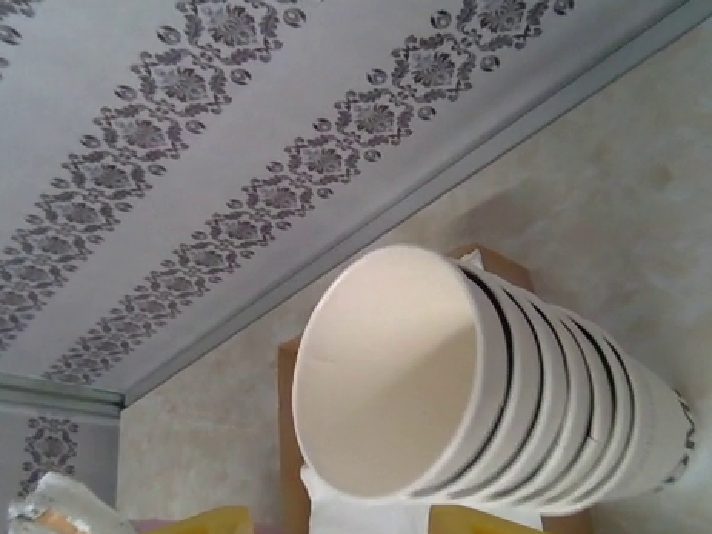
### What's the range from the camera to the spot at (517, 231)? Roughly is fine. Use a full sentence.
The camera sees the spot at (517, 231) at a depth of 437 mm.

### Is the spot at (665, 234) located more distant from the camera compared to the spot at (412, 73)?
no

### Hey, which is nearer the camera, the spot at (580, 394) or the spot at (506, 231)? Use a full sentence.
Between the spot at (580, 394) and the spot at (506, 231), the one more in the foreground is the spot at (580, 394).

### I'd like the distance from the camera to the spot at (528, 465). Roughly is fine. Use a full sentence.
Measured from the camera, the spot at (528, 465) is 206 mm away.

